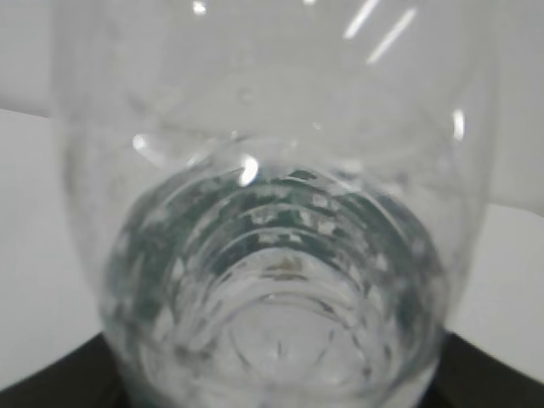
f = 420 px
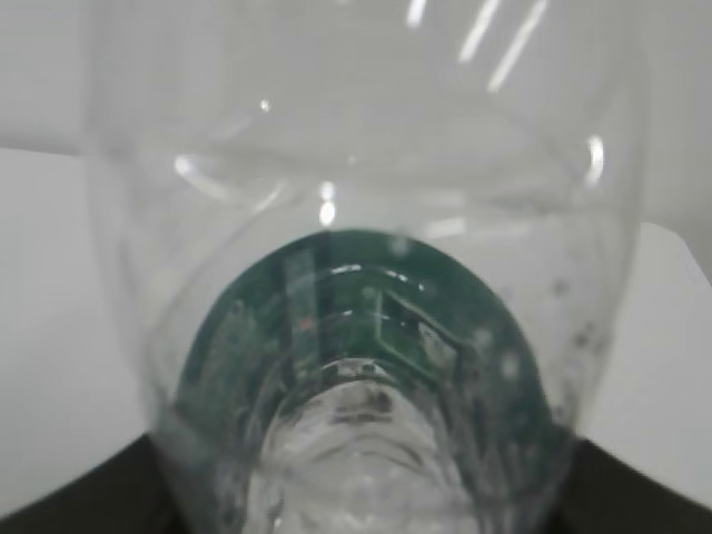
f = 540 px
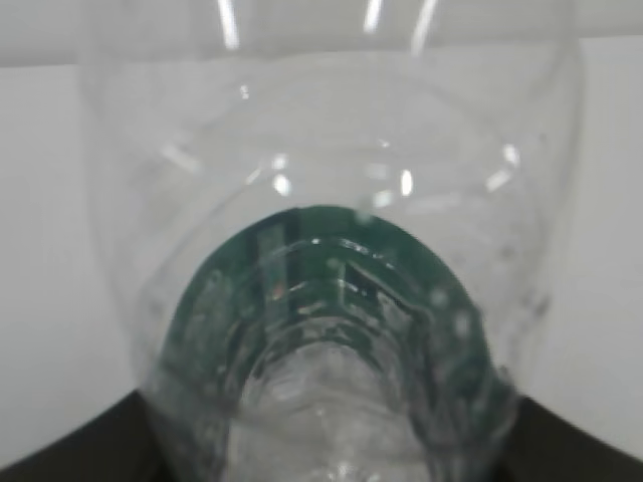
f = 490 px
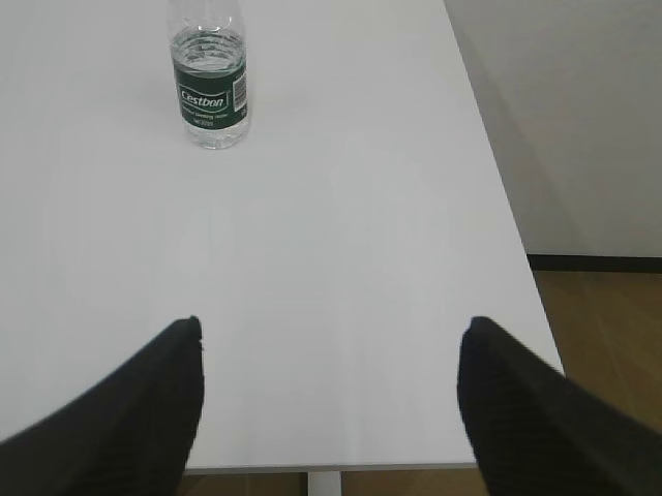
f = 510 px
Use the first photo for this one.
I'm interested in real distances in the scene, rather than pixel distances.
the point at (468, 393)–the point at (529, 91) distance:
45.2 centimetres.
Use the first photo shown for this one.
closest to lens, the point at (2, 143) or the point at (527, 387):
The point at (527, 387).
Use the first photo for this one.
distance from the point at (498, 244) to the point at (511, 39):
20.6 centimetres.
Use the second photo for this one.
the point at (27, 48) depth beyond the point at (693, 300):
6.8 centimetres.
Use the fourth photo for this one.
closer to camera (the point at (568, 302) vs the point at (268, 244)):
The point at (268, 244).
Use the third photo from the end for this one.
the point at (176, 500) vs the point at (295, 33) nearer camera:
The point at (176, 500).
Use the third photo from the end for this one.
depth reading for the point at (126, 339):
36.1 centimetres.
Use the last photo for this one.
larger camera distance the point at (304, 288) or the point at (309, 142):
The point at (309, 142).
